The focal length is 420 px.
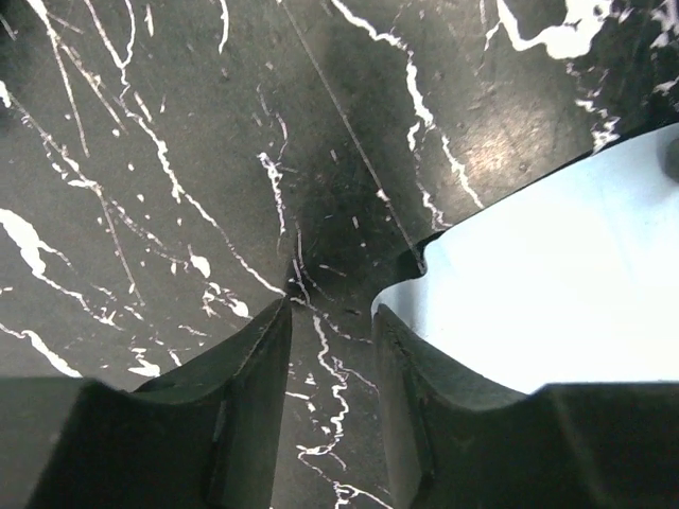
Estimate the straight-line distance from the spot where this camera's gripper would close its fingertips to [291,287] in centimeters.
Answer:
1.5

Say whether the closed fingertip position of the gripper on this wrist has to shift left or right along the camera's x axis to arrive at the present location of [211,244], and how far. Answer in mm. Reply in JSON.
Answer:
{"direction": "left", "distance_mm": 40}

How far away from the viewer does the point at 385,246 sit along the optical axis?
140 millimetres

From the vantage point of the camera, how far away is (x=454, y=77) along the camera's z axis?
0.114 metres

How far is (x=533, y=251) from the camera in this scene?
0.134 m

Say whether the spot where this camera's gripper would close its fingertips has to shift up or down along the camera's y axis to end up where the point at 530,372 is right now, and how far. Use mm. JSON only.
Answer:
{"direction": "down", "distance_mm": 24}

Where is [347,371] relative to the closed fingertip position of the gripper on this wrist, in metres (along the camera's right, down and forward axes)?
(0.008, 0.027, 0.017)

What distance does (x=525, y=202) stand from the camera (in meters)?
0.127

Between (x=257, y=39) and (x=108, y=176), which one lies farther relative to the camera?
(x=108, y=176)

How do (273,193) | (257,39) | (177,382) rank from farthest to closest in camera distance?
(273,193) > (257,39) > (177,382)

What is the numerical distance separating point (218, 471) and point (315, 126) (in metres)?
0.095

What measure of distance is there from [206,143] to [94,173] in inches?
1.65

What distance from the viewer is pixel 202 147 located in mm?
131

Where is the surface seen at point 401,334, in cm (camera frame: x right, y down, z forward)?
(1.8, 2.0, 10.8)

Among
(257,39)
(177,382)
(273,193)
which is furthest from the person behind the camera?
(273,193)

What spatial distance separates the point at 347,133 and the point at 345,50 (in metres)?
0.022

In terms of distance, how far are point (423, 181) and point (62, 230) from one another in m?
0.130

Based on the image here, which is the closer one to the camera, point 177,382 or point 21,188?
point 177,382

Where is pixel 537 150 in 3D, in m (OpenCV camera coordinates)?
(0.060, -0.031, 0.120)

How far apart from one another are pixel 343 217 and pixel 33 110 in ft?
0.343

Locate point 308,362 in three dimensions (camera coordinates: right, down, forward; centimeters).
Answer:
(-0.9, 4.2, 16.6)

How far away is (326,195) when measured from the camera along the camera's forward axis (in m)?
0.134

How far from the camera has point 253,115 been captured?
0.409ft

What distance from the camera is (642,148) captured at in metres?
0.116

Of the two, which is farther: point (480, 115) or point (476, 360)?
point (476, 360)

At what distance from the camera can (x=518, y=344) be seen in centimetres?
15.0

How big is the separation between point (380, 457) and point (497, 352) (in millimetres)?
77
